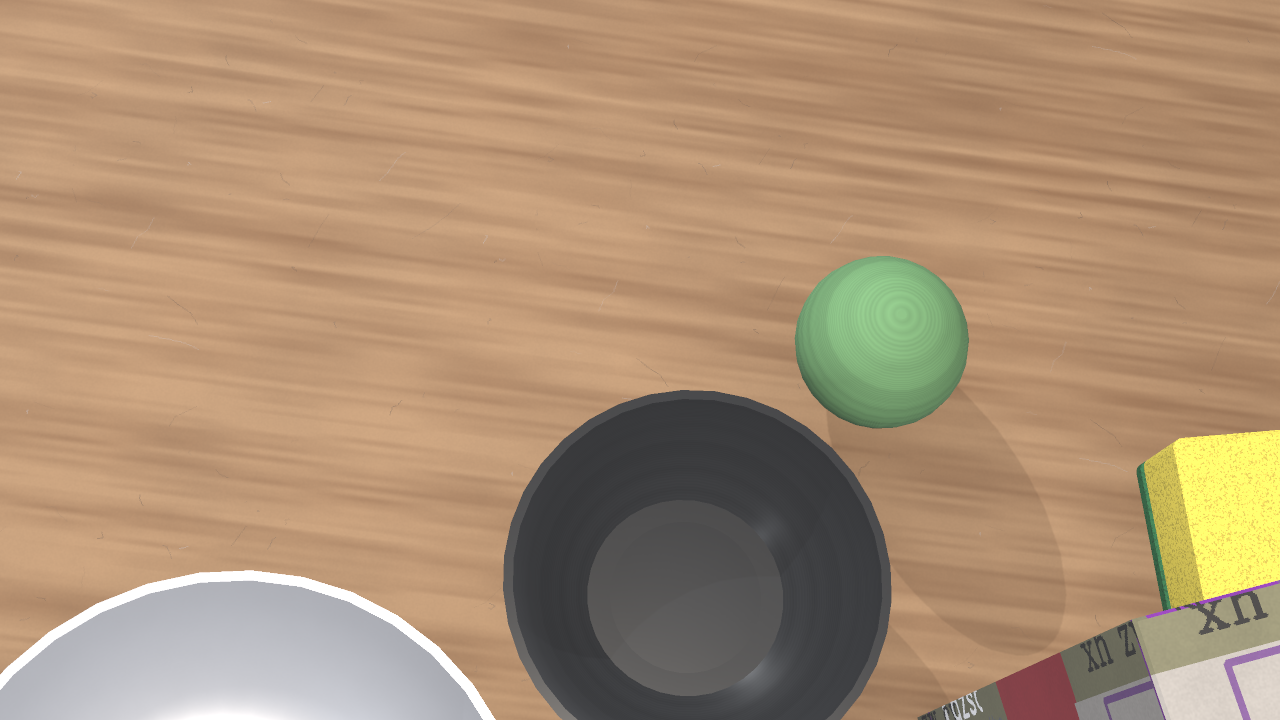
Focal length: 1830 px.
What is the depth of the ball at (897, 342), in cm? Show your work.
Actual size: about 5.5 cm
Edges: (795, 342), (968, 342)
Apparent size = 968 - 795 = 173 px
Depth = focal length * actual size / apparent size = 1830 * 5.5 / 173 = 58.2 cm
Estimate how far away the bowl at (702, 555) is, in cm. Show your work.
Actual size: about 11.9 cm
Edges: (504, 555), (887, 555)
Apparent size = 887 - 504 = 383 px
Depth = focal length * actual size / apparent size = 1830 * 11.9 / 383 = 56.9 cm
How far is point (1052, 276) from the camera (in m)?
0.65
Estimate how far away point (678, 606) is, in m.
0.59
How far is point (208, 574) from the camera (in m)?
0.54
